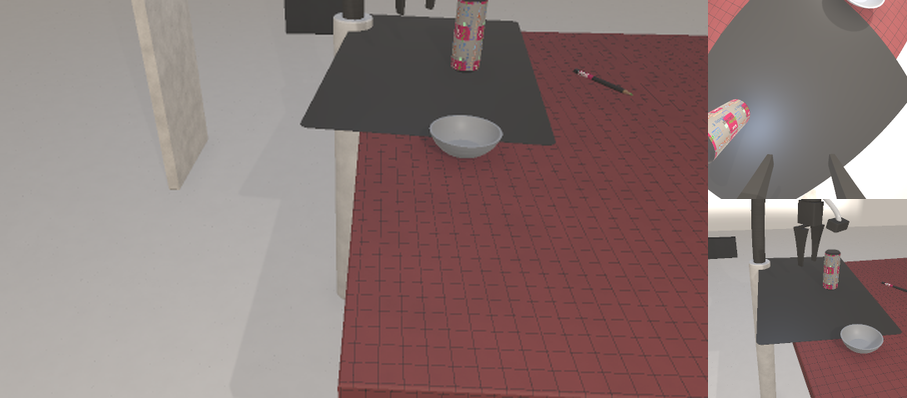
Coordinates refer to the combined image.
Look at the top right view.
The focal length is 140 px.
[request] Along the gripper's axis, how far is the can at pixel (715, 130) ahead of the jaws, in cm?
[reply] 0.6 cm
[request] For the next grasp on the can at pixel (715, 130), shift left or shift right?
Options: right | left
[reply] left
